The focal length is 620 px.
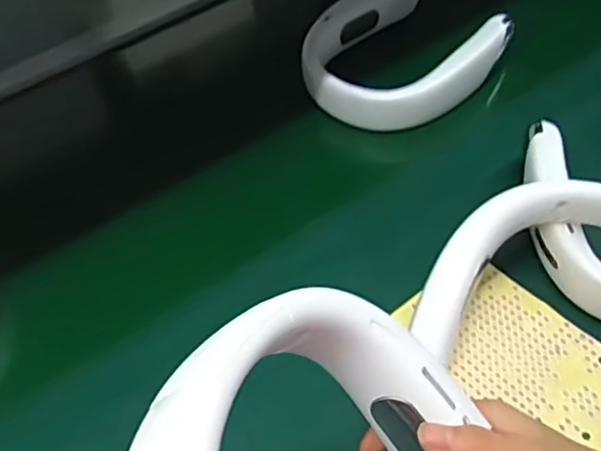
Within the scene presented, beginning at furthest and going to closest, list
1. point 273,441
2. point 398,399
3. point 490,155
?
point 490,155, point 273,441, point 398,399

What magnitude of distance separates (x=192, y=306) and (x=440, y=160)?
0.283m

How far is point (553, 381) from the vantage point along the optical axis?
17.41 inches

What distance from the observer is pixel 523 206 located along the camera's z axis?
46.0 centimetres

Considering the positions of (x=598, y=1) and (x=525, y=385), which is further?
(x=598, y=1)

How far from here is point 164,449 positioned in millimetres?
193

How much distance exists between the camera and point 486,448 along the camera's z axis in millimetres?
269

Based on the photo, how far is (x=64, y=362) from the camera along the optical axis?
0.532m

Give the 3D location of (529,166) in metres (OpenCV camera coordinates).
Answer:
(0.192, -0.044, 0.538)

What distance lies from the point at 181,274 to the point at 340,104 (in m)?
0.237

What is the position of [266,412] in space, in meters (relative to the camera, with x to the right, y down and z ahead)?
(-0.025, 0.140, 0.442)

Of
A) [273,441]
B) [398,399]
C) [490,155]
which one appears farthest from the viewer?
[490,155]

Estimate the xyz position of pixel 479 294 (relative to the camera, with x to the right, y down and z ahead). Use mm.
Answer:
(143, 59, 498)

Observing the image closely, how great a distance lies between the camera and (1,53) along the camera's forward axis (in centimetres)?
183.2

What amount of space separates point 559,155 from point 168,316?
36.1 cm

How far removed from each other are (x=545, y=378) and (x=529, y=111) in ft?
1.185

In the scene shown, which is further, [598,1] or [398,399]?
[598,1]

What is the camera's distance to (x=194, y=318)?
0.559 metres

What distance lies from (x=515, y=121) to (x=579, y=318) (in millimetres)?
298

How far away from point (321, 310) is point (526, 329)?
27.8cm

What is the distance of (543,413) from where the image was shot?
42.9cm

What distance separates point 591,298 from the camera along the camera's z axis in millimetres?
468
